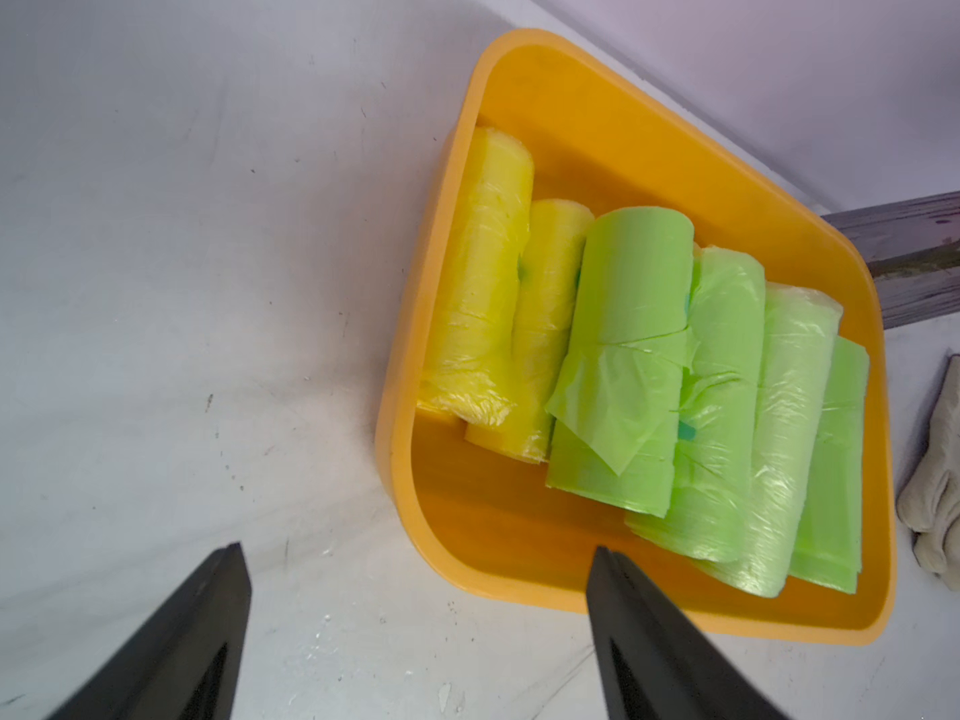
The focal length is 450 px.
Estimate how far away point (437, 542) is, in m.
0.162
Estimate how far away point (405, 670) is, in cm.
21.8
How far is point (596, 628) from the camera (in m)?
0.093
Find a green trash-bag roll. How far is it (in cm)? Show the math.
Pixel: (829, 536)
Opposite edges: (822, 585), (867, 355)
Apparent size = √((867 - 822)² + (585 - 355)²) = 234 px
Real size ≈ 12.2 cm
Distance = focal length · real size / apparent size = 450 · 12.2 / 234 = 23.5 cm
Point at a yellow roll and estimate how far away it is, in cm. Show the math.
Pixel: (466, 382)
Opposite edges: (463, 419), (502, 132)
Apparent size = √((502 - 463)² + (419 - 132)²) = 290 px
Real size ≈ 13.3 cm
Distance = focal length · real size / apparent size = 450 · 13.3 / 290 = 20.6 cm
